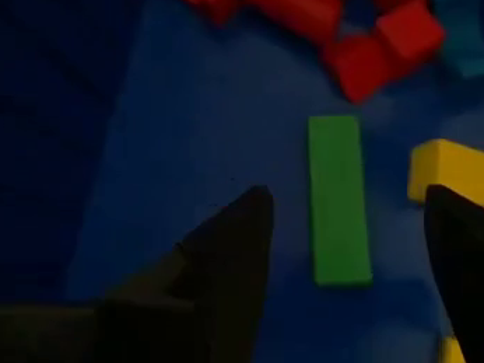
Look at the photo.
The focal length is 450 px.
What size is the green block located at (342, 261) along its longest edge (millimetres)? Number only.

88

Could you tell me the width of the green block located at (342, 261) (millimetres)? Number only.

27

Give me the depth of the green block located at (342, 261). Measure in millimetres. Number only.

230

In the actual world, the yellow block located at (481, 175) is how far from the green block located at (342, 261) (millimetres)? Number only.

87

